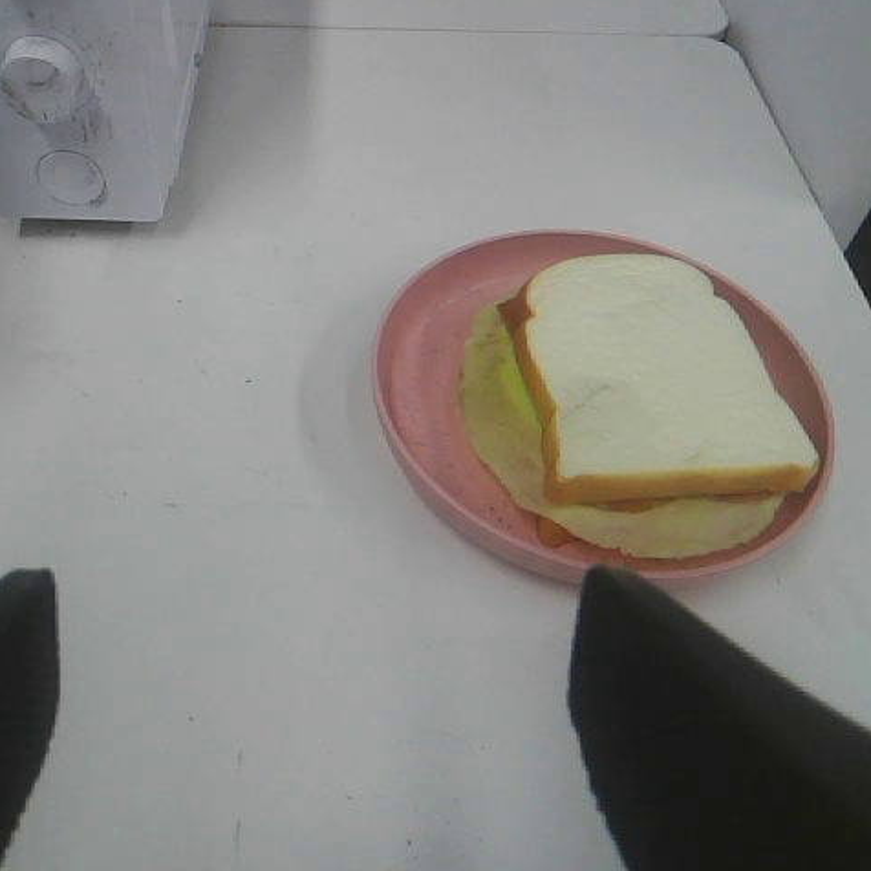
Does the salmon-pink round plate located at (425, 330) appear to the left or to the right of the sandwich in the frame? Format: JSON
=> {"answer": "left"}
Is the sandwich more than 7 centimeters in width? Format: JSON
=> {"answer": true}
